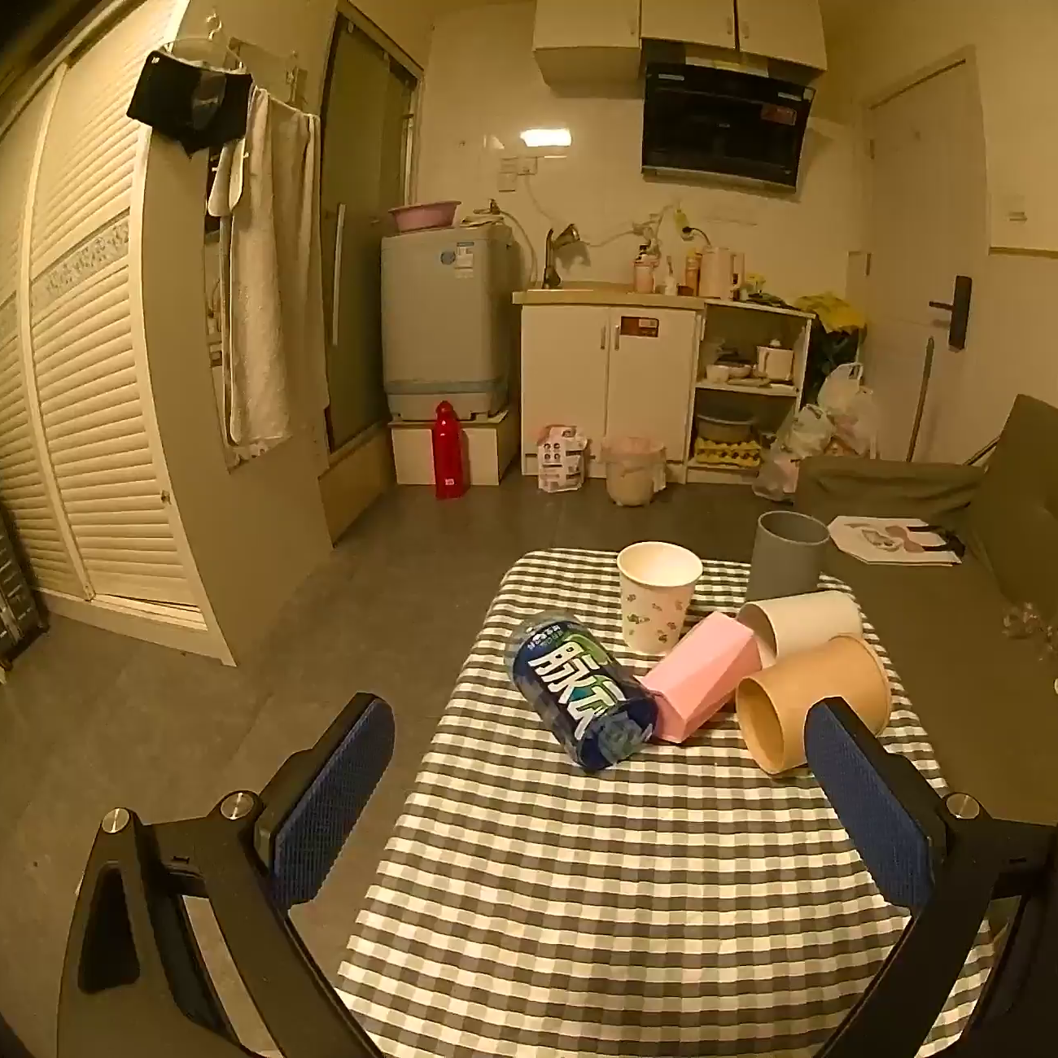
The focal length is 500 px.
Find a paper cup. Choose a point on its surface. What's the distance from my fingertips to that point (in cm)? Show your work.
Where the fingertips would meet: pixel (596, 688), depth ≈ 13.1 cm
Paper cup: pixel (657, 592), depth ≈ 39.7 cm
Ahead = object depth - fingertip depth = 39.7 - 13.1 = 26.6 cm
Right of the fingertips ≈ 4.9 cm
Down from the fingertips ≈ -0.7 cm
Total distance = √(ahead² + right² + down²) = √(26.6² + 4.9² + (-0.7)²) = 27.1 cm
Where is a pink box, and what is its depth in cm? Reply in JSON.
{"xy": [702, 688], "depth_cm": 33.7}
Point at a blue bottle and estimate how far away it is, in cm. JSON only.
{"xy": [580, 697], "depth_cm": 30.6}
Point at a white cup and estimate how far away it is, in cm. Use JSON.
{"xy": [804, 623], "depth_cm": 37.4}
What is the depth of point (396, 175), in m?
1.612
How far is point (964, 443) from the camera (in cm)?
125.7
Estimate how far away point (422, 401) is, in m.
1.876
